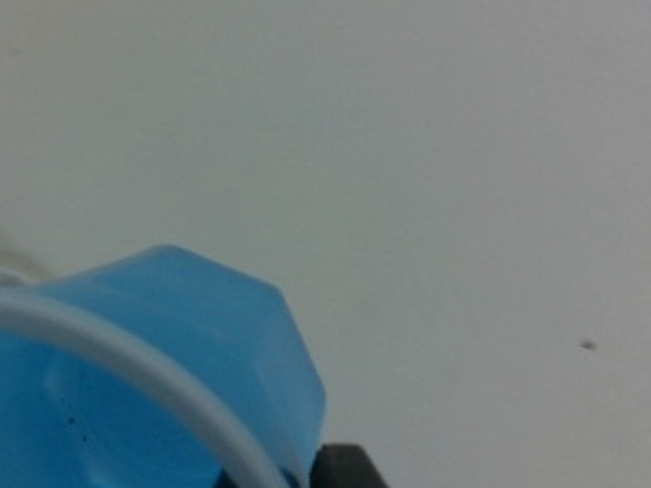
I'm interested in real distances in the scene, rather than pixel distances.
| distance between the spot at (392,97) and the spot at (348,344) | 8.3 cm |
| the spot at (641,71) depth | 32.4 cm |
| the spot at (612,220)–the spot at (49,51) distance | 20.2 cm |
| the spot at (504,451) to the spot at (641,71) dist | 12.7 cm |
